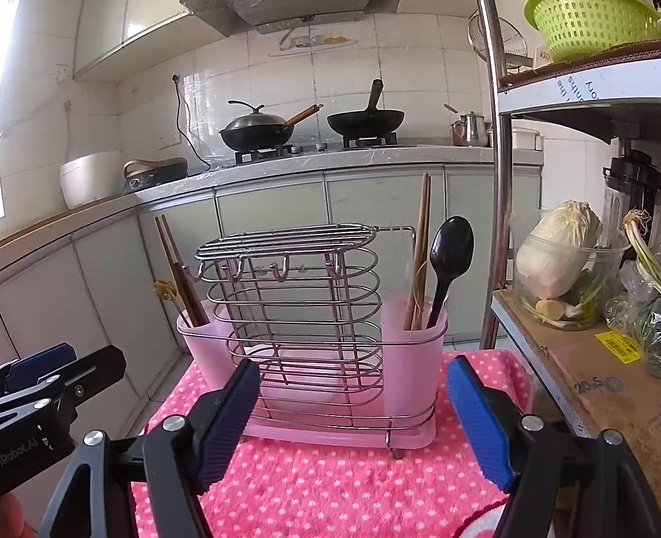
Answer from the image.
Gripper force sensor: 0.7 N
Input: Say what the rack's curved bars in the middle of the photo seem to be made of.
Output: Shiny metal wire
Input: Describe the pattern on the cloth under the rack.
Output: Light spots on pink
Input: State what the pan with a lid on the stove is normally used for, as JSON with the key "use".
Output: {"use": "cooking food"}
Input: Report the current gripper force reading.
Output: 0.7 N
Input: Quick one: depth of the black spoon seen at (447, 259)?
Output: The camera sees the black spoon seen at (447, 259) at a depth of 244 millimetres.
Input: Given the surface at (334, 156) and the cabbage seen at (557, 254), return the one farther from the camera.
Output: Between the surface at (334, 156) and the cabbage seen at (557, 254), the greater distance from the camera belongs to the surface at (334, 156).
